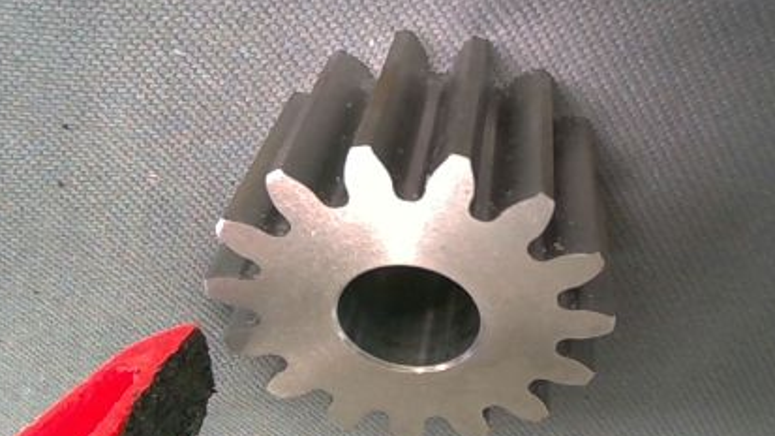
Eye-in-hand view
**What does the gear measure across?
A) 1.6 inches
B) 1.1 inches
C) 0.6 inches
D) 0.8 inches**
A) 1.6 inches

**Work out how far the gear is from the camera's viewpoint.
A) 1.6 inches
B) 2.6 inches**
B) 2.6 inches

